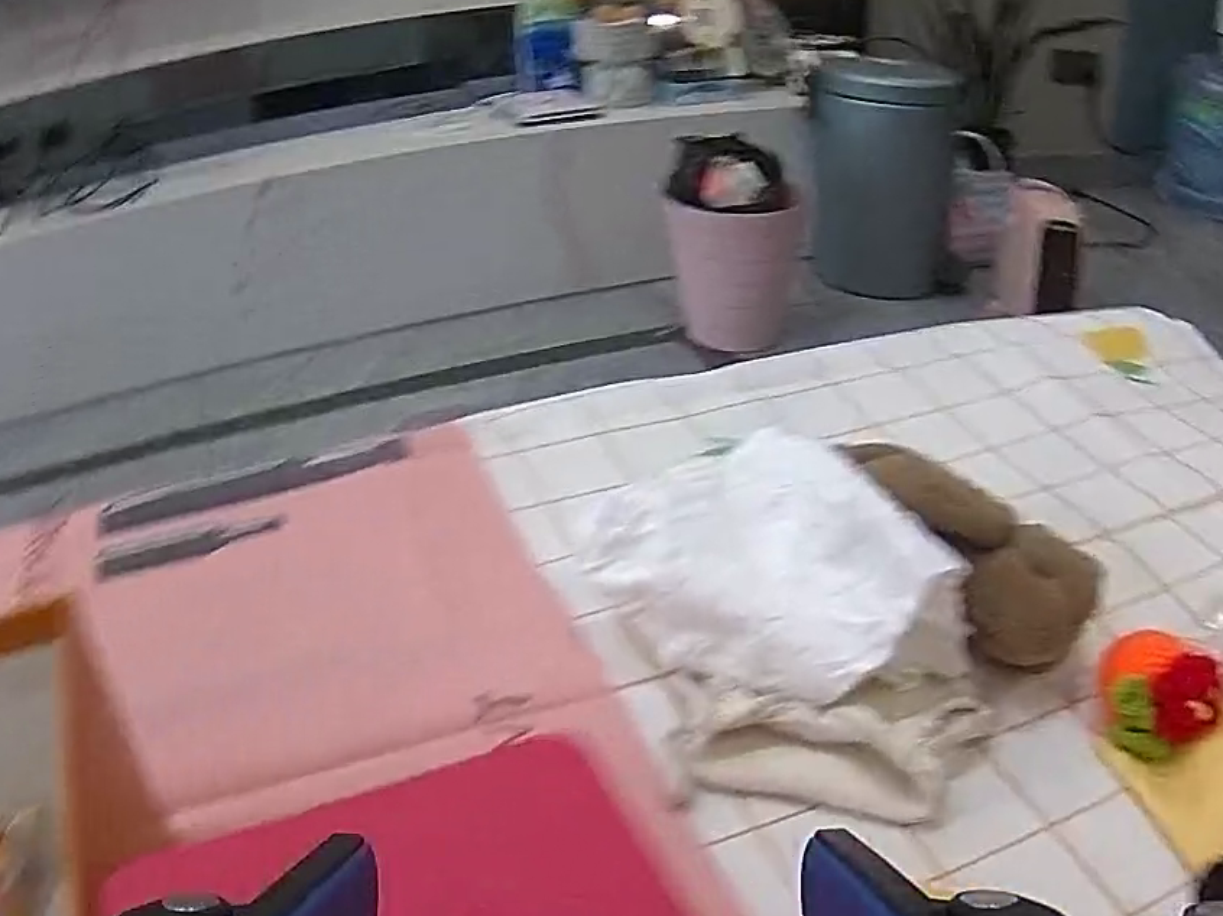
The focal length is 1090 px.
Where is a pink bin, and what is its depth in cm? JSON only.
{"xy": [732, 260], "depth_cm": 145.8}
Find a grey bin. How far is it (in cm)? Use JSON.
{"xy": [876, 117], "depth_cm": 155.3}
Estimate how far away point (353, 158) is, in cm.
154.2
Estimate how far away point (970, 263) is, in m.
1.792
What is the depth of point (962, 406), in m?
0.592
